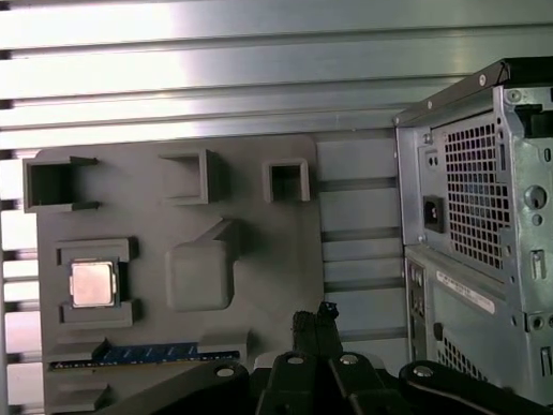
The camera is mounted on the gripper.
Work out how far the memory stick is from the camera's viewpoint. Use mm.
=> About 311 millimetres.
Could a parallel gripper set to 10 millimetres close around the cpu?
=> No.
